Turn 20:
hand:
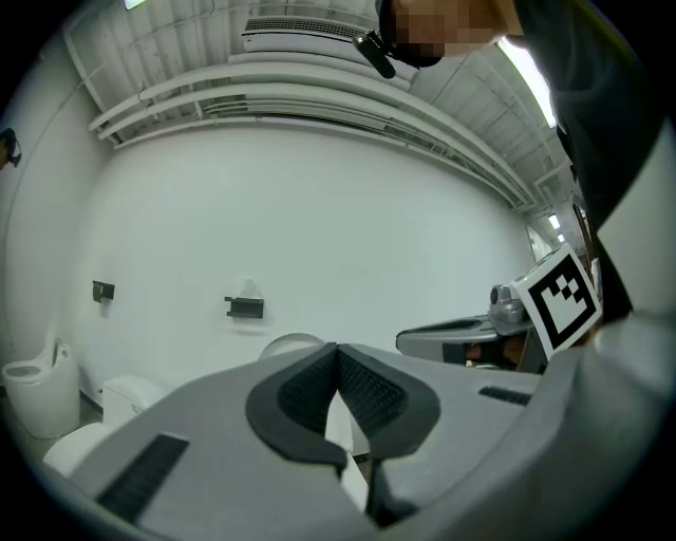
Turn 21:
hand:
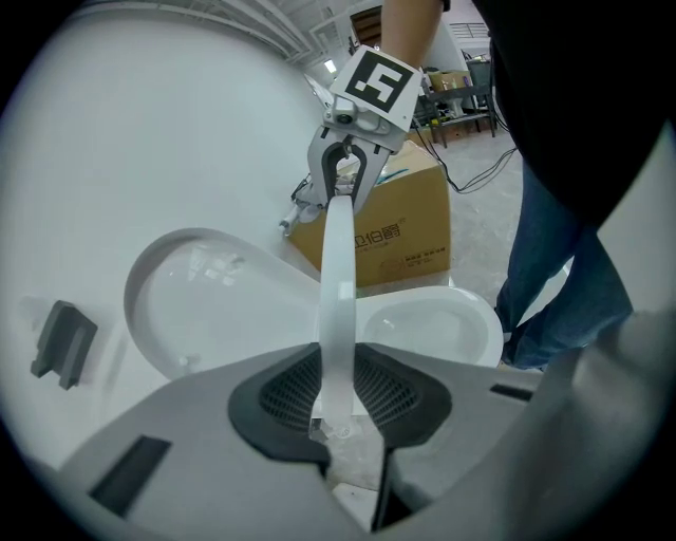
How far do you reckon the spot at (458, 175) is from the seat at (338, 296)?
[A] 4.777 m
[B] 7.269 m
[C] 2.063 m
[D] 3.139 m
[C] 2.063 m
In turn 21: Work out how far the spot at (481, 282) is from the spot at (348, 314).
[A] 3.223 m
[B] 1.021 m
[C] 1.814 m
[B] 1.021 m
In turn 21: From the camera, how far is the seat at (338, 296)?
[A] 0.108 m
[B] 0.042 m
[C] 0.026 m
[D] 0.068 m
[A] 0.108 m
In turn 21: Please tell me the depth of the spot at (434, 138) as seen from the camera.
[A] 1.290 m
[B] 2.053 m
[B] 2.053 m
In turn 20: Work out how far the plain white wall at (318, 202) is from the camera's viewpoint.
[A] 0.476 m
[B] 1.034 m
[B] 1.034 m
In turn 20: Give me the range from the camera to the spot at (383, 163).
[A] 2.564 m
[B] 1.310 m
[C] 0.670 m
[B] 1.310 m
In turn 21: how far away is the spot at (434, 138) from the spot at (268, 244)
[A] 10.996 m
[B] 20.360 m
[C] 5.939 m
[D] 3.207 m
[D] 3.207 m
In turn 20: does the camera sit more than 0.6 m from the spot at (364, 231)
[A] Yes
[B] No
[A] Yes
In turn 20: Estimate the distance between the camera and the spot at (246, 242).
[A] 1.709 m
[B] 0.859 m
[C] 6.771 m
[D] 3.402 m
[B] 0.859 m
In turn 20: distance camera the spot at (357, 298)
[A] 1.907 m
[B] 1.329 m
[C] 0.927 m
[C] 0.927 m
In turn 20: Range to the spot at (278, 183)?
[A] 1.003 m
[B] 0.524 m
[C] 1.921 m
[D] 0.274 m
[A] 1.003 m
